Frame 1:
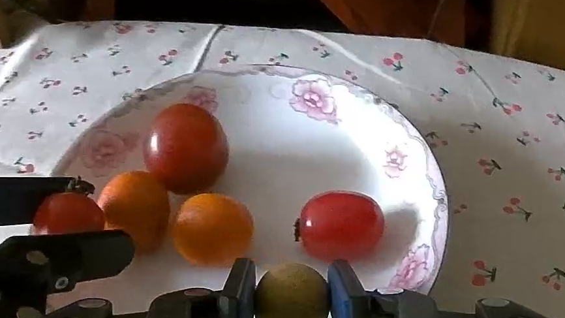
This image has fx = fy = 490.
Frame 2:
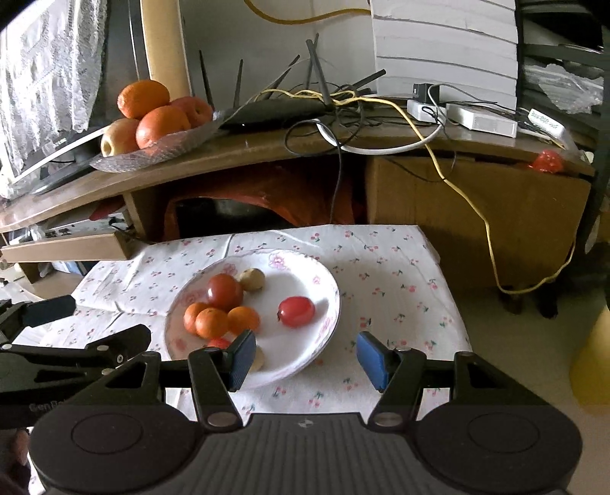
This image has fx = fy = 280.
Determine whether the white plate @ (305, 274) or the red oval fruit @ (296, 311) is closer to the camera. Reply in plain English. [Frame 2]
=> The red oval fruit is the nearer one.
